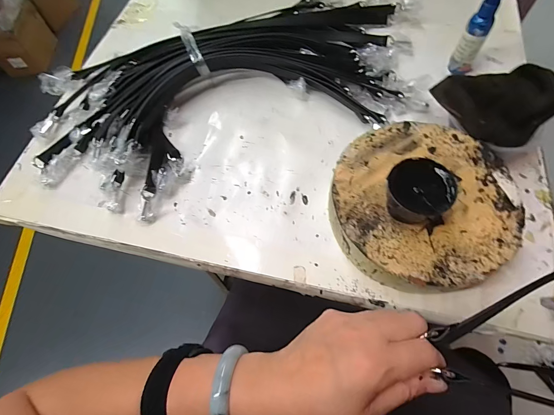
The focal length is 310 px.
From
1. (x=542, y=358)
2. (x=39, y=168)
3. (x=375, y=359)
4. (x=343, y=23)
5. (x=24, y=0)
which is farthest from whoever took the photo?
(x=24, y=0)

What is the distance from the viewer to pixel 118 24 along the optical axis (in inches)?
22.68

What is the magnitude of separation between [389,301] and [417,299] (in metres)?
0.032

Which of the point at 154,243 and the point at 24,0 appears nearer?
the point at 154,243

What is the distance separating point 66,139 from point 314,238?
39.7 cm

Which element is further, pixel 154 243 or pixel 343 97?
pixel 343 97

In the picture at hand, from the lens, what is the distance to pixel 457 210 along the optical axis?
334mm

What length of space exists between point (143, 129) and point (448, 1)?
0.588m

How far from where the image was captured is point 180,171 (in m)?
0.429

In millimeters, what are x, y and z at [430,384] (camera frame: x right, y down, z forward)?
(102, 118, 213)

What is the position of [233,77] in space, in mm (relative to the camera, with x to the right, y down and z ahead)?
(-74, -222, 515)

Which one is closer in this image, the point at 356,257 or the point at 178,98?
the point at 356,257

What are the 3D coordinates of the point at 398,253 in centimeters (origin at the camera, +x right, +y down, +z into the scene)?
(12.4, 4.7, 32.1)

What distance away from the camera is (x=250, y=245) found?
0.393 meters

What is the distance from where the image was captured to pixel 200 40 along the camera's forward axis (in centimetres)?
47.2

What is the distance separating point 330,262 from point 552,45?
2.897ft

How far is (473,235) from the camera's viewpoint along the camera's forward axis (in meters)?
0.325

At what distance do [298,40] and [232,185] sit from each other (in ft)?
0.914

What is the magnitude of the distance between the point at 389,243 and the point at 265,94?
0.307 metres

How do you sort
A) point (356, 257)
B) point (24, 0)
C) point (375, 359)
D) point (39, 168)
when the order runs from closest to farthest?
1. point (375, 359)
2. point (356, 257)
3. point (39, 168)
4. point (24, 0)

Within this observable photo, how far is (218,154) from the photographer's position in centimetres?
45.1

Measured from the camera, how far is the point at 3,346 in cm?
123.0

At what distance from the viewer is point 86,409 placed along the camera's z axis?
0.241 m
